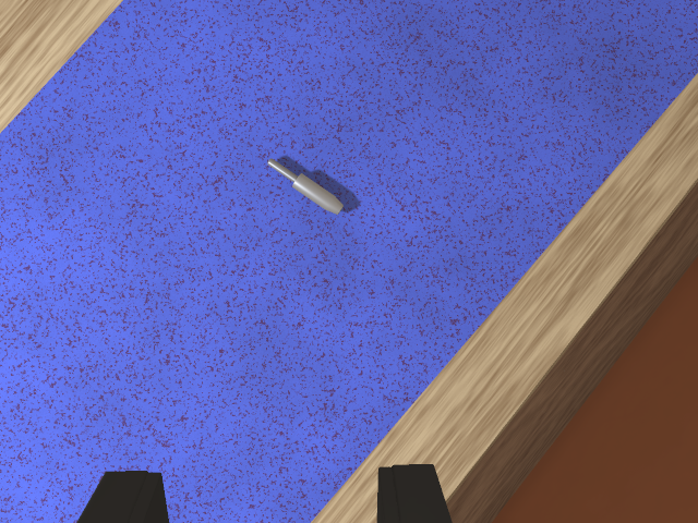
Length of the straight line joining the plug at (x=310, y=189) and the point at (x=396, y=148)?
Just about 0.053 meters.

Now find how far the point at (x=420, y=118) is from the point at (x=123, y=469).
~0.244 meters

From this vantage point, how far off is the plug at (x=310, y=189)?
Maybe 0.303 meters.

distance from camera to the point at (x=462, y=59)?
0.316 meters or so.

